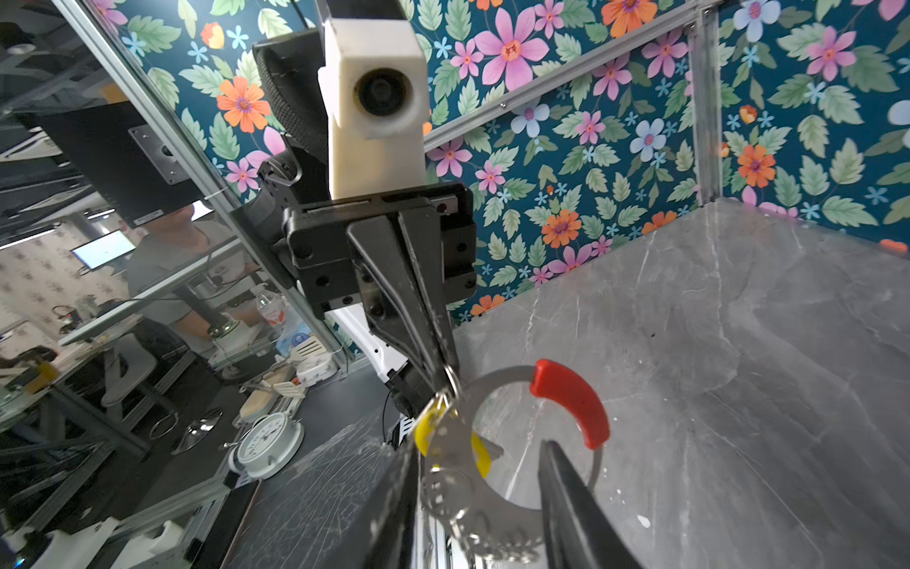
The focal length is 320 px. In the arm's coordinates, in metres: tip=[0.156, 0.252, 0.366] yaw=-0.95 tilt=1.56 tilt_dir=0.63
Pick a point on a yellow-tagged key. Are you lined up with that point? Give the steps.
Yellow-tagged key: at (427, 427)
Spot straight below the gripper: (509, 518)
Gap right in the picture ≈ -0.023 m
Gap up in the picture ≈ 0.024 m
Picture right, in the arm's axes = (cos(yaw), sin(yaw)) = (cos(-0.95), sin(-0.95)) = (0.582, -0.813)
Picture up, in the arm's axes = (-sin(yaw), cos(yaw)) = (0.813, 0.582)
Move = gap right × picture right + gap up × picture up = -0.023 × (0.582, -0.813) + 0.024 × (0.813, 0.582) = (0.006, 0.033) m
Target = tip + move = (0.156, 0.252) + (0.006, 0.033) = (0.162, 0.285) m
Length of the move = √(0.006² + 0.033²) = 0.034 m
Lined up (within 0.02 m)? 0.034 ≥ 0.02, so no
